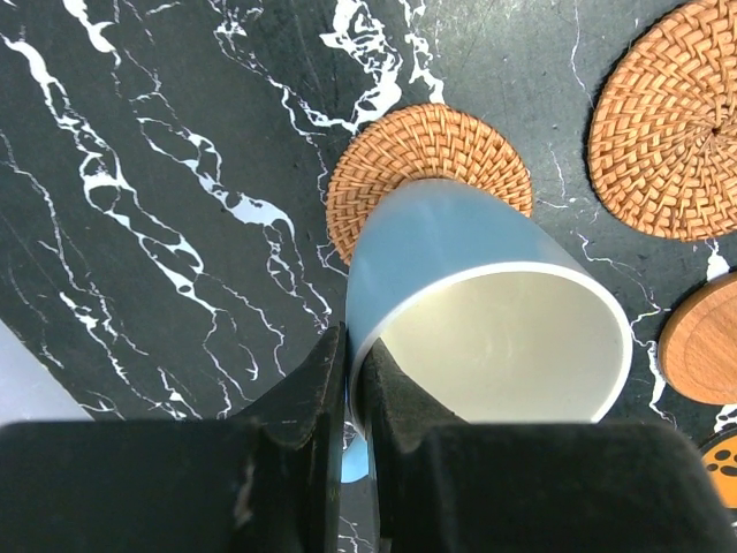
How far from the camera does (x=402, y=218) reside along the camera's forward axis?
0.155m

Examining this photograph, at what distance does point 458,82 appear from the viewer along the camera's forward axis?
0.196 meters

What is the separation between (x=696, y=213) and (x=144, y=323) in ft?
0.973

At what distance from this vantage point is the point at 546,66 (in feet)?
0.628

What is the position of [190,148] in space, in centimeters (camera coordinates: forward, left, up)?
(21.5, 8.1, 6.3)

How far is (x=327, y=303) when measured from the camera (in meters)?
0.251

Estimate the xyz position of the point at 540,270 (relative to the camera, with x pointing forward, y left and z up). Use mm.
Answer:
(111, -45, 2)

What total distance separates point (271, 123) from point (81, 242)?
0.125 meters

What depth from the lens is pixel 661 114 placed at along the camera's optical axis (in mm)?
193

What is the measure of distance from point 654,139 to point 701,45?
3.8cm

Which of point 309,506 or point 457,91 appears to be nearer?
point 309,506

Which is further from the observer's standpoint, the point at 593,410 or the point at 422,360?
the point at 422,360

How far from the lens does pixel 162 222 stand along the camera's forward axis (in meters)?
0.233

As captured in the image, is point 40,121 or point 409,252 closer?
point 409,252

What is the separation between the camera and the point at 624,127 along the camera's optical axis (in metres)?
0.196

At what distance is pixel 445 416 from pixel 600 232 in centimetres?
18.4

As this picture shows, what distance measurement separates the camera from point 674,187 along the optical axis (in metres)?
0.207

